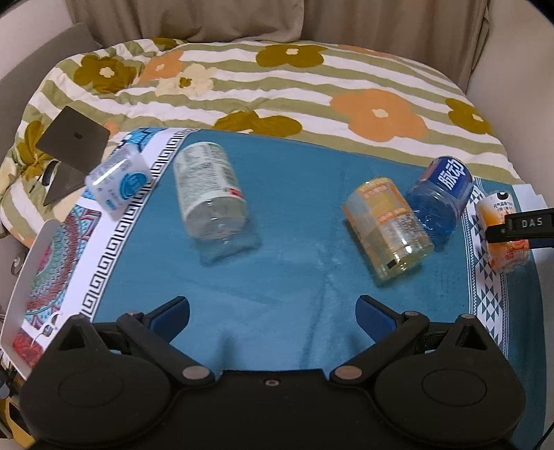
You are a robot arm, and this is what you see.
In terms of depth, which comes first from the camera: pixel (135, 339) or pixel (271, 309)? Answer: pixel (135, 339)
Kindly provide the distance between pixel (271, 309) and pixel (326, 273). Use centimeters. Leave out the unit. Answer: 6
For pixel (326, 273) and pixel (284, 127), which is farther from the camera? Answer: pixel (284, 127)
